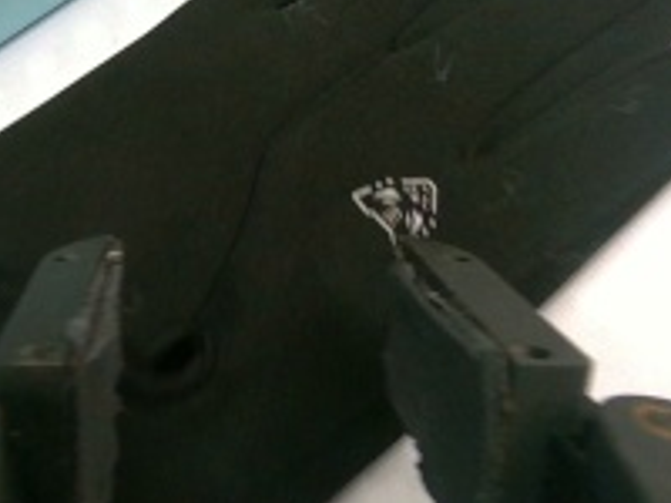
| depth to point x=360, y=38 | 16.0 cm |
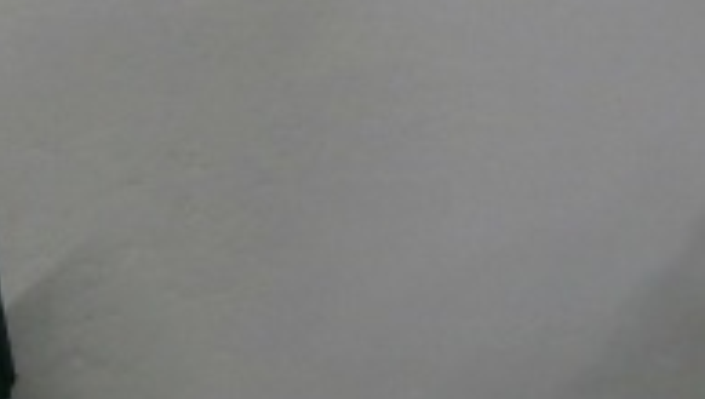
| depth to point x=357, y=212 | 10.6 cm |
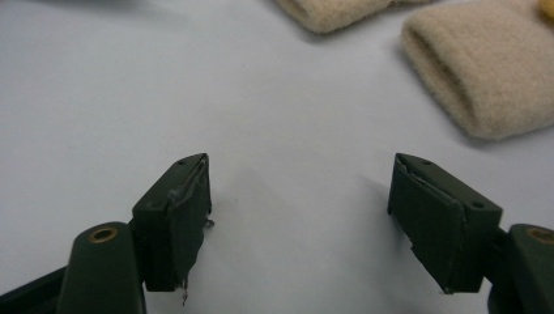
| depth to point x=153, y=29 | 16.0 cm |
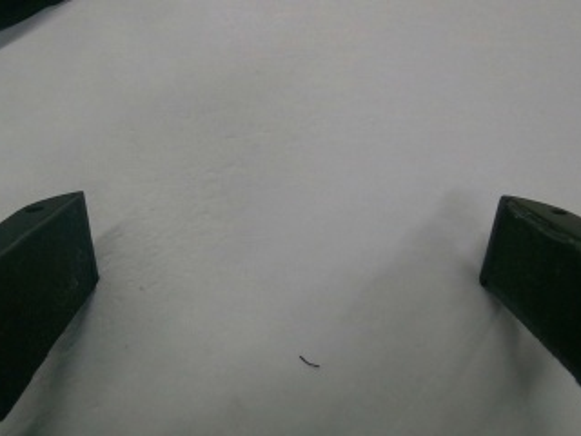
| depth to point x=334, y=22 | 13.3 cm |
